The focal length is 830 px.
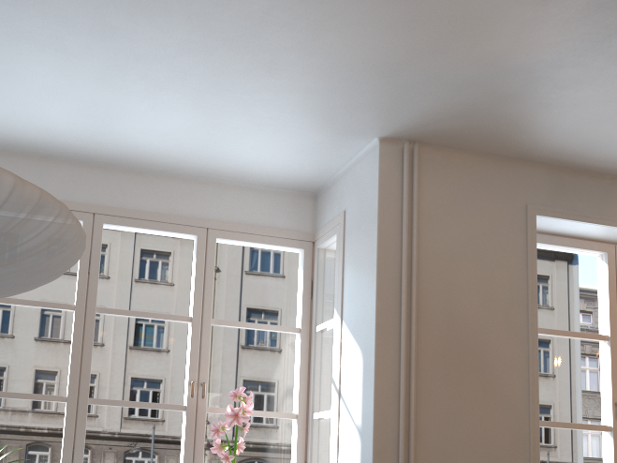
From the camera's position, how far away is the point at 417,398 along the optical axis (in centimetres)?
420

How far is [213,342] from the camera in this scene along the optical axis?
55.3 metres

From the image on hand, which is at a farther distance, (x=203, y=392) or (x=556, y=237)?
(x=556, y=237)

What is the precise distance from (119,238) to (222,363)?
40.5 feet

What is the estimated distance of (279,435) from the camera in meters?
53.2

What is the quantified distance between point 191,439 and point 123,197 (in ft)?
4.91

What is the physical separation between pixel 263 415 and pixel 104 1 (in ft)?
8.48

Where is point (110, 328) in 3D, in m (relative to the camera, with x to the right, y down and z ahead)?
(-14.07, 6.82, 57.57)

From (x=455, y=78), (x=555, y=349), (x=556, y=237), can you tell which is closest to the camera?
(x=455, y=78)

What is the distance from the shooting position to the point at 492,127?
4386mm

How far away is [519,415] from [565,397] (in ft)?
161

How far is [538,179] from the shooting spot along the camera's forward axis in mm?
4817

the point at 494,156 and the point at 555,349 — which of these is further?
the point at 555,349

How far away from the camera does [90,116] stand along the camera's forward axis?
434 cm

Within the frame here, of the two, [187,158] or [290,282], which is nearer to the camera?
[187,158]

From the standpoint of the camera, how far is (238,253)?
187 ft

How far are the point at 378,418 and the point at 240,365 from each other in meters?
51.5

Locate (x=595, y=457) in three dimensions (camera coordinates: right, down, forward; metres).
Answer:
(18.72, 14.75, 54.31)

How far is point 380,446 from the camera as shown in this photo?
4.06 metres

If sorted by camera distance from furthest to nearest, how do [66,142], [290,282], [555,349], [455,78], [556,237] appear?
[290,282] > [555,349] > [556,237] > [66,142] > [455,78]

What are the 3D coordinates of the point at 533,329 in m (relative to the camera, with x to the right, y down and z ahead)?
(1.20, 0.53, 4.53)

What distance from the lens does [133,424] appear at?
5561 cm

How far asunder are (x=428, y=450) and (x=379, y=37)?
201 centimetres
